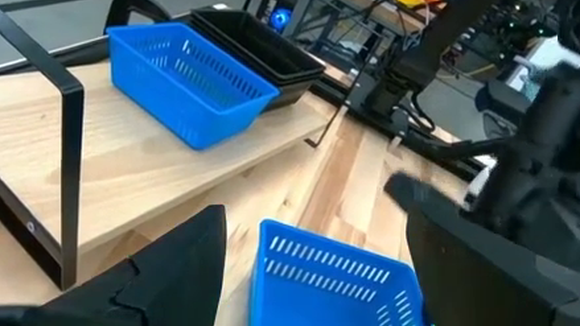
From the viewpoint of this shot, is the point at (395, 103) under 50cm away?
(A) No (B) Yes
(A) No
From the viewpoint of this shot, is the point at (321, 170) under 44cm away?
(A) No (B) Yes
(A) No
From the viewpoint of this shot, is the point at (457, 320) under 4cm away?
(A) Yes (B) No
(B) No
From the viewpoint of this shot, is the point at (357, 104) under 40cm away?
(A) No (B) Yes
(A) No
From the viewpoint of this shot, is the point at (537, 281) under 10cm away?
(A) Yes (B) No
(A) Yes
From the viewpoint of this shot, is the point at (175, 188) under 20cm away?
(A) No (B) Yes
(A) No
At what distance from the camera does the point at (52, 281) appear?
(A) 30.1cm (B) 19.8cm
(A) 30.1cm
need distance the point at (321, 170) to the point at (357, 104)
(A) 9.4cm (B) 14.8cm (C) 6.0cm (D) 23.2cm
(D) 23.2cm
